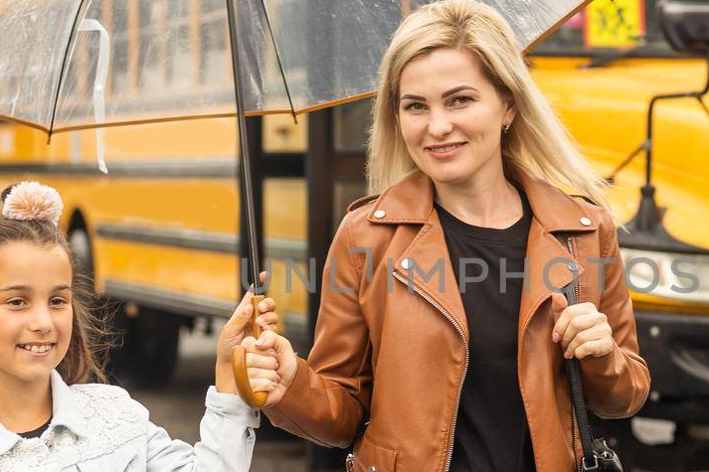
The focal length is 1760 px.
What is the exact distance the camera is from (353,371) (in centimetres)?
278

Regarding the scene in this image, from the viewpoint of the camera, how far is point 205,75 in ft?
12.4

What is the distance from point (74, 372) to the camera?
2.80 metres

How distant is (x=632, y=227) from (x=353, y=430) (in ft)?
8.70

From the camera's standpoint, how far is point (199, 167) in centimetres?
835

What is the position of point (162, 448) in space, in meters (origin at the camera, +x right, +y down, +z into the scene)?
(-0.30, 0.33, 2.74)

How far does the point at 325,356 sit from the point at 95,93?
0.78m

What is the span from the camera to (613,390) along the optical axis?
2.69 m

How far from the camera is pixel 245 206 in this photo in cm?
290

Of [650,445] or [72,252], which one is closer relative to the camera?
[72,252]

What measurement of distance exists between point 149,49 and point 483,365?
55.9 inches

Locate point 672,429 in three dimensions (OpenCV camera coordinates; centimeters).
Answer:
(99, 60, 544)

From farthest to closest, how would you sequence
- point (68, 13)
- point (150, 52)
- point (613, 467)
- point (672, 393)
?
point (672, 393)
point (150, 52)
point (68, 13)
point (613, 467)

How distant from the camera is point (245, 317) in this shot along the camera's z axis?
2605 mm

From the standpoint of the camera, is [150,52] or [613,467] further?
[150,52]

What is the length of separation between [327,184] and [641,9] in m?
1.42

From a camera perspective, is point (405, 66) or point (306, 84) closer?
point (405, 66)

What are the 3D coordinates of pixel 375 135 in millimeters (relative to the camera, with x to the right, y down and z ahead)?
(34, -163, 2865)

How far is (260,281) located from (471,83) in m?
0.45

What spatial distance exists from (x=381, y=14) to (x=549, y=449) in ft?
3.48

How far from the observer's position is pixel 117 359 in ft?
34.7

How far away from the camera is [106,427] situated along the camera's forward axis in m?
2.69

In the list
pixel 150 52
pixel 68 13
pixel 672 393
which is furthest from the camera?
pixel 672 393
